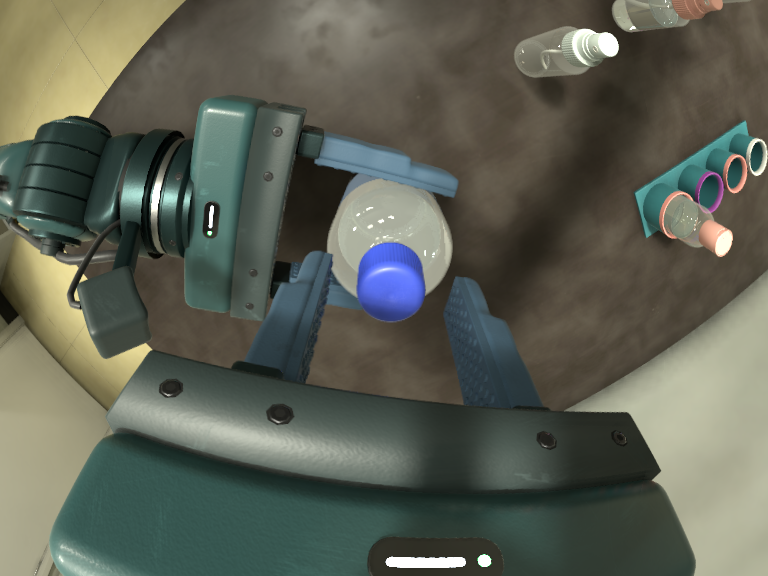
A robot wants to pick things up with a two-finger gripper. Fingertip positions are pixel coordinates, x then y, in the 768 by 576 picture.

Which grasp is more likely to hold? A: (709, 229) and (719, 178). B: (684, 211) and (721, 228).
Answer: B

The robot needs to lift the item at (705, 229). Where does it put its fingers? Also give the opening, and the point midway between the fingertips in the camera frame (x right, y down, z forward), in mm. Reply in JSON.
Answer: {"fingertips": [[690, 251], [710, 206]], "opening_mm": 45, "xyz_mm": [272, -51, 223]}

